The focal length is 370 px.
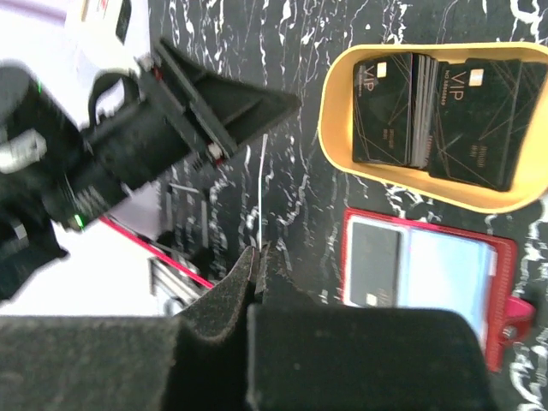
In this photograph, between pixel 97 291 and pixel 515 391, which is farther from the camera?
pixel 97 291

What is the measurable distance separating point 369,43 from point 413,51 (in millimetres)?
72

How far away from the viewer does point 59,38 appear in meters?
0.681

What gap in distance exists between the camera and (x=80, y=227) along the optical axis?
0.267m

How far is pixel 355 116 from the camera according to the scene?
32.7 centimetres

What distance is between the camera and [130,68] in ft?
0.898

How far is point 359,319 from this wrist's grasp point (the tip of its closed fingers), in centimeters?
11.8

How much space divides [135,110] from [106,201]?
7.0 centimetres

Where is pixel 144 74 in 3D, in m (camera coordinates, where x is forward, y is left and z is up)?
(0.258, 0.090, 0.091)

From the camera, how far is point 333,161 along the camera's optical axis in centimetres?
33.0

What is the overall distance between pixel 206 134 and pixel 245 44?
0.266 m

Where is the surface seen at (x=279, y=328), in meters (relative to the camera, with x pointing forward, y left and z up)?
(0.032, 0.000, -0.011)

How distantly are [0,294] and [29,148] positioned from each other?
0.128m

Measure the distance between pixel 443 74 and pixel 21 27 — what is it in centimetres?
70.5

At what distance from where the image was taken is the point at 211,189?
0.609m

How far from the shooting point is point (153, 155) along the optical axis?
0.275 m

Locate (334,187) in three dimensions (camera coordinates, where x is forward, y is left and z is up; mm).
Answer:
(392, -64, 19)

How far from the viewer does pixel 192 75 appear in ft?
0.890

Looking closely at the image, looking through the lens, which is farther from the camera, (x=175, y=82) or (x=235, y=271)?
(x=175, y=82)

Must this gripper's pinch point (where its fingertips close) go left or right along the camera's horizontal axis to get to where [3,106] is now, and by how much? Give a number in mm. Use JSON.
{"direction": "left", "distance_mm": 139}

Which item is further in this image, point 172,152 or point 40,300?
point 40,300

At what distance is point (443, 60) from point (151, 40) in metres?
0.618

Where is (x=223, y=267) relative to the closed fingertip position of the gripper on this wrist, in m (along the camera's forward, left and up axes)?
(0.461, 0.078, -0.083)

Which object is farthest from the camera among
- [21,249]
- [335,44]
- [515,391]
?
[335,44]

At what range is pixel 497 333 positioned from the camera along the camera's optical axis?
0.892ft

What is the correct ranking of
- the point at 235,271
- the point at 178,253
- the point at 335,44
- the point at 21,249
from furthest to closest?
the point at 178,253, the point at 335,44, the point at 21,249, the point at 235,271

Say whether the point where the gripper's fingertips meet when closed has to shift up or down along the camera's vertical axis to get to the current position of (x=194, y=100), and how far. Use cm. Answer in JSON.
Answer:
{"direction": "up", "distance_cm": 9.3}
